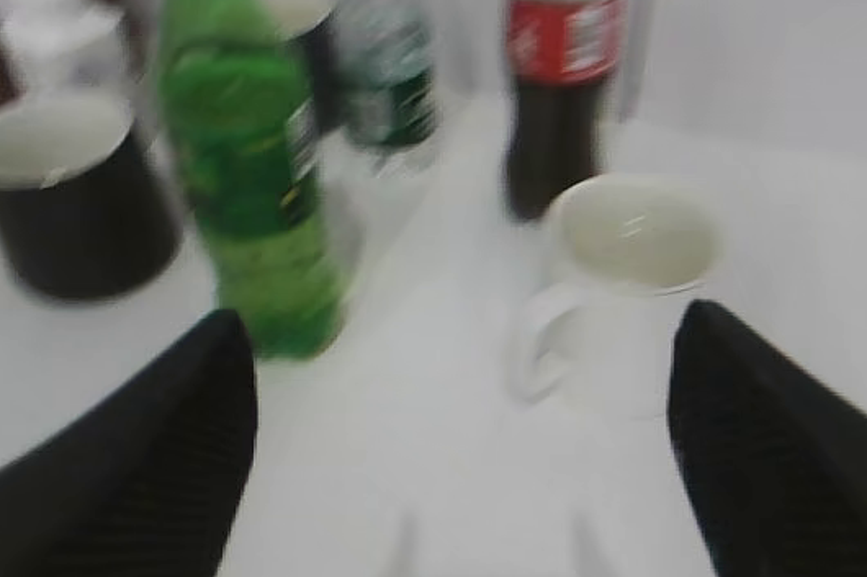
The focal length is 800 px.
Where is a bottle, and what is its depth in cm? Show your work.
Location: (233, 87)
Endpoints: (170, 130), (312, 106)
Size in pixels = sqrt((312 - 170)^2 + (130 - 106)^2) = 144 px
Actual size ≈ 5.5 cm
Depth = focal length * actual size / size in pixels = 800 * 5.5 / 144 = 30.6 cm
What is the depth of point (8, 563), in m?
0.063
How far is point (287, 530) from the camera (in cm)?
30.3
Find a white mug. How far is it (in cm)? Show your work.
Location: (632, 246)
Endpoints: (586, 408), (648, 177)
Size in pixels = sqrt((648 - 586)^2 + (408 - 177)^2) = 239 px
Actual size ≈ 11.0 cm
Depth = focal length * actual size / size in pixels = 800 * 11.0 / 239 = 36.8 cm
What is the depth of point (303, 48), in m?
0.495
